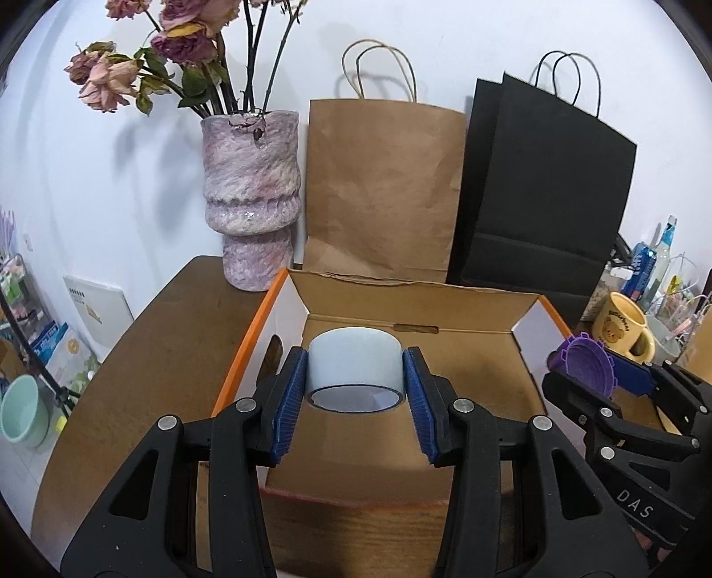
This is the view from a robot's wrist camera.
Between the point at 364,505 and the point at 500,74, the one that lies farther from the camera is the point at 500,74.
A string stretched from the point at 260,180 to the point at 449,266 would measure 0.267 m.
From the camera's viewpoint, the closer of the point at 220,126 and the point at 449,266 is the point at 220,126.
The distance from the camera to the point at 587,236 is 0.274 m.
Measured point to point, the point at 220,126 and the point at 500,74 are 0.376 m apart.
